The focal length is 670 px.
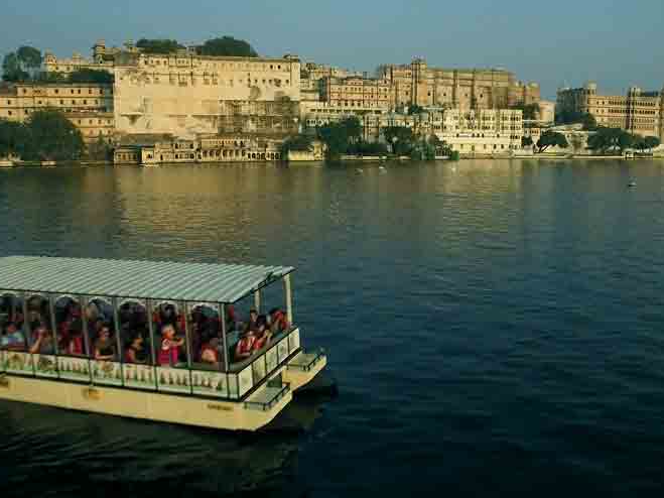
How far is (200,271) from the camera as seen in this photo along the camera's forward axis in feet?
44.4

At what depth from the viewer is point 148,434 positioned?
39.5 feet

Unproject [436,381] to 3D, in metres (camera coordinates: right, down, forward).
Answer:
(2.33, 2.94, 14.85)

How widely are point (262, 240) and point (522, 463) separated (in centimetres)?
2457

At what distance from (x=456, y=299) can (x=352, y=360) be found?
671 cm

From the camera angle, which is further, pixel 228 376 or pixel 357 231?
pixel 357 231

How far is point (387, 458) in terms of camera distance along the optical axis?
11450mm

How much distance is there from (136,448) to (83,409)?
1.76 m

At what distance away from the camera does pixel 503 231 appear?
3775cm

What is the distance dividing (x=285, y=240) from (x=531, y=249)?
1218 cm

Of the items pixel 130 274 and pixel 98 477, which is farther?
pixel 130 274

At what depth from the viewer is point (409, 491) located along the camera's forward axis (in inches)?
409

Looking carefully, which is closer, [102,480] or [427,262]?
[102,480]

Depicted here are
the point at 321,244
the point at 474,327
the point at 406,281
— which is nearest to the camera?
the point at 474,327

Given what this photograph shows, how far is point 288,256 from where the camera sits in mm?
29944

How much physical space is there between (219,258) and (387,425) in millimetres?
17833

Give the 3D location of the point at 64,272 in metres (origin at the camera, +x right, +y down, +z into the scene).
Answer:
(-5.42, 0.48, 13.74)

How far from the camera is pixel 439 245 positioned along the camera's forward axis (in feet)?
107

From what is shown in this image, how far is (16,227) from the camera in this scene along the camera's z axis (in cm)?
3919

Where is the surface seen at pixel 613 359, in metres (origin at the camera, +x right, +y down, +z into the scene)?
(6.78, 2.66, 16.06)

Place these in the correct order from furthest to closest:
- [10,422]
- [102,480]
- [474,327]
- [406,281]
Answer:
[406,281], [474,327], [10,422], [102,480]

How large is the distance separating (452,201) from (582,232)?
18012 millimetres

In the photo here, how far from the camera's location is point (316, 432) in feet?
40.8
